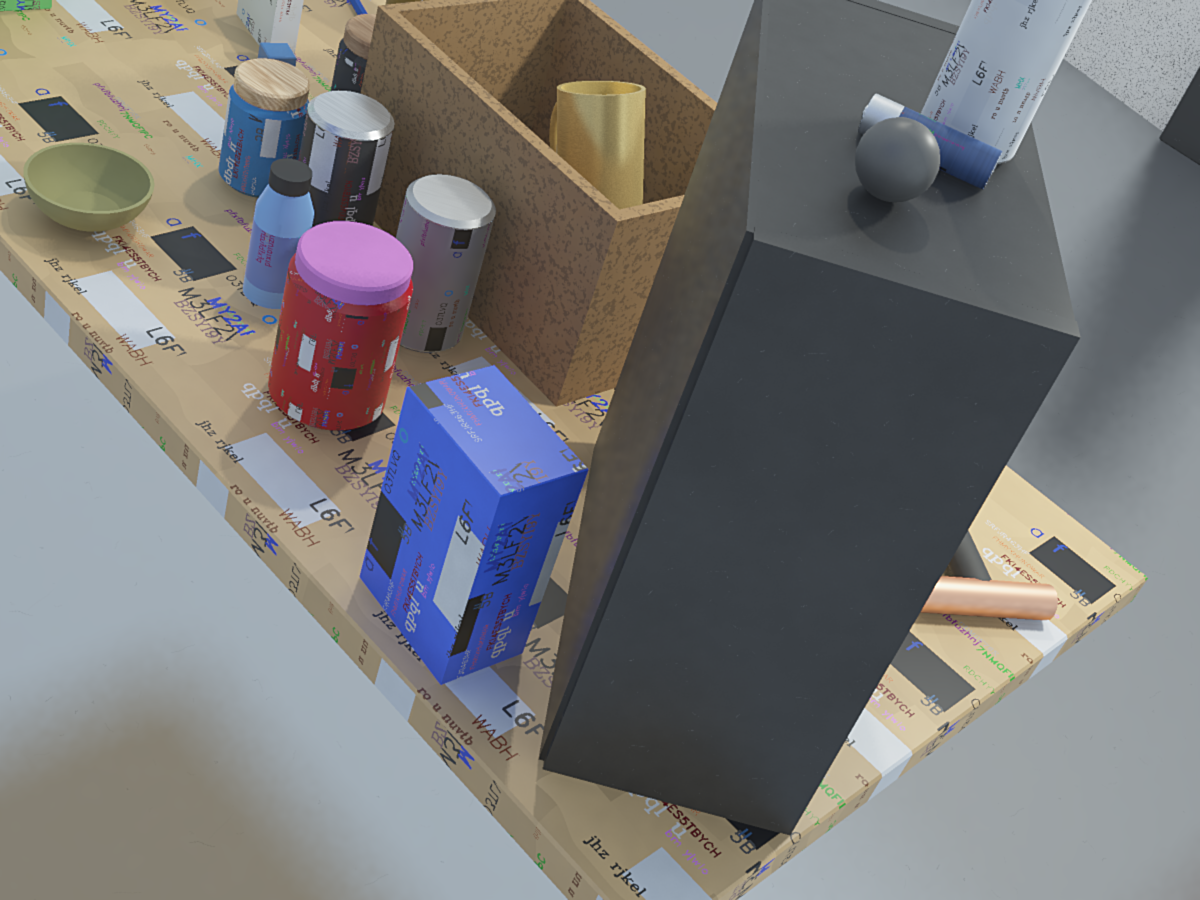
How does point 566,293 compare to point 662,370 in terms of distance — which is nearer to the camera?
point 662,370

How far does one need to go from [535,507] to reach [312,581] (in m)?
0.188

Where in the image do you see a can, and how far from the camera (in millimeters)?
[346, 155], 1197 millimeters

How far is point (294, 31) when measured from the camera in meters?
1.472

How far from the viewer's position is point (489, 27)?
1.321 m

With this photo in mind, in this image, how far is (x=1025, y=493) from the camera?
50.70 inches

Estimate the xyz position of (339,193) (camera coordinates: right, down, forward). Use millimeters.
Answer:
(-198, -195, 1218)

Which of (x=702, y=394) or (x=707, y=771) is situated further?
(x=707, y=771)

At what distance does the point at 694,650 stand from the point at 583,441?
1.120 ft

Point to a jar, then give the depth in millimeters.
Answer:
[262, 122], 1255 millimeters

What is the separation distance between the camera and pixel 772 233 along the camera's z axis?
2.346 ft

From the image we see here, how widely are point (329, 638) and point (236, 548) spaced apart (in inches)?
6.65

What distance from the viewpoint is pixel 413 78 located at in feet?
4.049

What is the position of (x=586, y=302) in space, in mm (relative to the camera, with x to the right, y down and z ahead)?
(-10, -106, 1149)

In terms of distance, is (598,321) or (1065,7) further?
(598,321)

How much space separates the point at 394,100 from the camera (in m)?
1.260

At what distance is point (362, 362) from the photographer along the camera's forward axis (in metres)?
1.078

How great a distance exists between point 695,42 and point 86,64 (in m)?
2.056

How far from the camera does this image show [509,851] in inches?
65.96
